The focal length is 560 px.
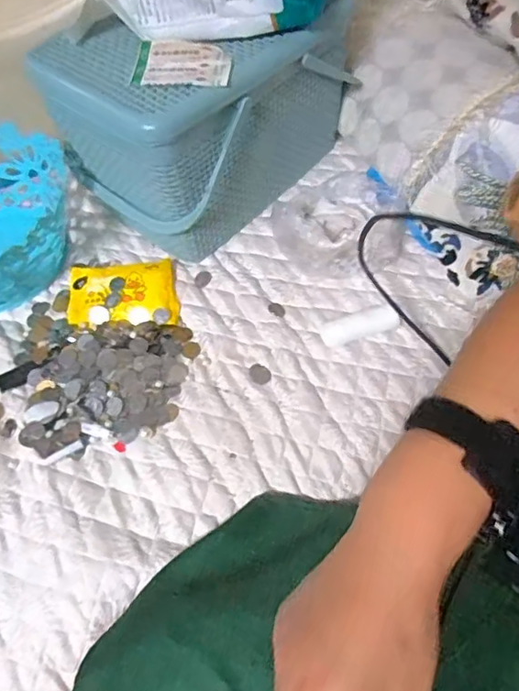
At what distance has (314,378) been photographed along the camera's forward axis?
1.844ft

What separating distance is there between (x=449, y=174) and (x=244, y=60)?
25.2 centimetres

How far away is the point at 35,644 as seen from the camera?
0.465 metres

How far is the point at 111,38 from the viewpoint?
1.757ft

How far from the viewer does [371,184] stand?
0.644 metres

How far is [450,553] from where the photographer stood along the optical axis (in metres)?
0.271

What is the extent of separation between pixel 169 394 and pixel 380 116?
0.409 meters

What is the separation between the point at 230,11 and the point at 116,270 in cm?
29.0

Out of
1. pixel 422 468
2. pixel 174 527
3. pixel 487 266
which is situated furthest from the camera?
pixel 487 266

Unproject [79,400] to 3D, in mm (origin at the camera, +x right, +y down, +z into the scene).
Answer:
(-178, 52, 556)

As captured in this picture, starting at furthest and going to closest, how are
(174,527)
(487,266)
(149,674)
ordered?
1. (487,266)
2. (174,527)
3. (149,674)

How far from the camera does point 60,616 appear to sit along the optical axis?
0.470 meters

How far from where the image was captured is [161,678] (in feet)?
1.293

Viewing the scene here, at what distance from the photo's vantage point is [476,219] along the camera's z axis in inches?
22.61

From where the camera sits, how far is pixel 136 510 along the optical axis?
0.509 metres

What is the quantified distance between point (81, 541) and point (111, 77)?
0.419 meters

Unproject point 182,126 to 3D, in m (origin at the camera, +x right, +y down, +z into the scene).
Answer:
(-0.068, -0.196, 0.488)

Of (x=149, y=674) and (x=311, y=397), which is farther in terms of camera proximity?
(x=311, y=397)

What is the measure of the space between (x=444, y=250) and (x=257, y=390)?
256mm

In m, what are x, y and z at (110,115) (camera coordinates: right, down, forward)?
(-0.133, -0.207, 0.492)

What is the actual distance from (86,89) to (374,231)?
1.045 ft

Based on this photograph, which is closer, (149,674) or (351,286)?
(149,674)
